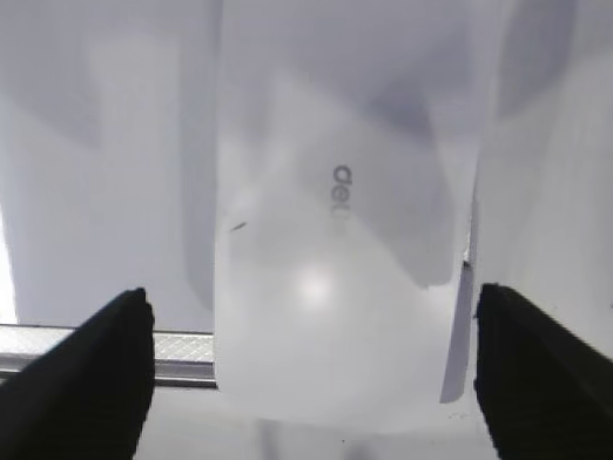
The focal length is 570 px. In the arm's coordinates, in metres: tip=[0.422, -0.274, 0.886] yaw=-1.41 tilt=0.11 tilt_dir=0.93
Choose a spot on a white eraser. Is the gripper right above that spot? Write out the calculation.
White eraser: at (351, 176)
Spot straight below the gripper: (317, 272)
Error right in the image ~ 0.008 m
Error up in the image ~ 0.025 m
Image right, in the arm's axes = (cos(yaw), sin(yaw)) = (cos(-1.41), sin(-1.41)) = (0.160, -0.987)
Image up, in the arm's axes = (-sin(yaw), cos(yaw)) = (0.987, 0.160)
Move = error right * image right + error up * image up = 0.008 * (0.160, -0.987) + 0.025 * (0.987, 0.160) = (0.026, -0.004) m
Target = tip + move = (0.422, -0.274) + (0.026, -0.004) = (0.448, -0.278) m
Length of the move = sqrt(0.026**2 + (-0.004)**2) = 0.026 m
Lined up (within 0.02 m)? 0.026 >= 0.02, so no
